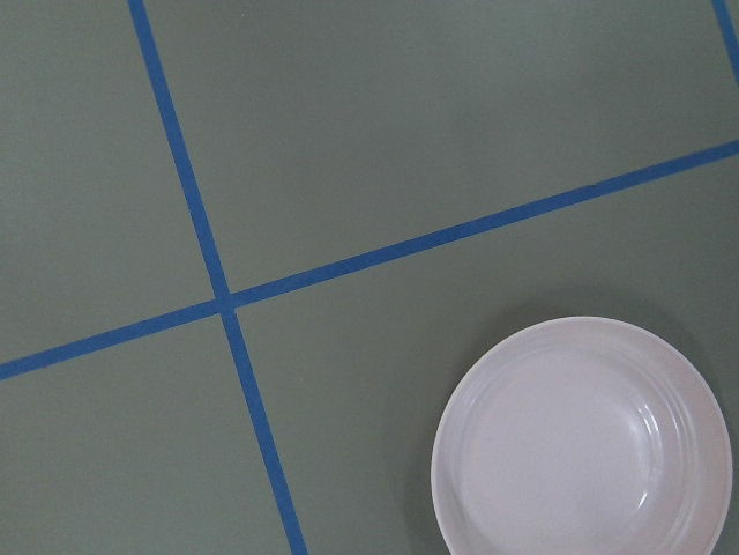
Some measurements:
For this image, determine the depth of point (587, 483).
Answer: 0.366 m
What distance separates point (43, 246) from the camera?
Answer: 0.357 m
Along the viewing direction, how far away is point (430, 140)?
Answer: 0.375 m
